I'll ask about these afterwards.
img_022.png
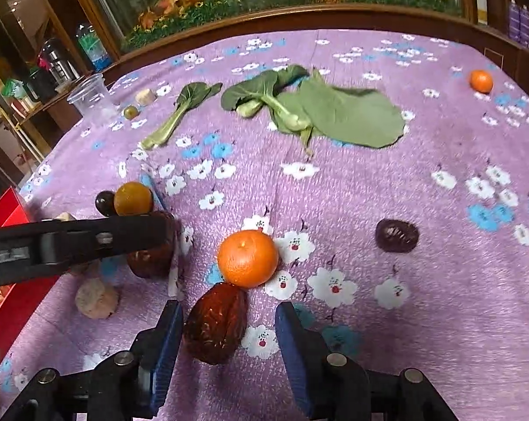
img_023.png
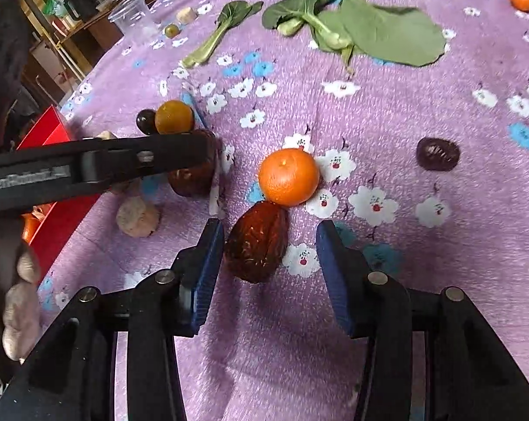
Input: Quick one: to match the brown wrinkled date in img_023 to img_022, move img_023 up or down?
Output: Down
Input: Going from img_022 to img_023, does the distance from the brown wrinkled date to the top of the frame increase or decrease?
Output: Decrease
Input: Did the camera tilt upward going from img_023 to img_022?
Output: Yes
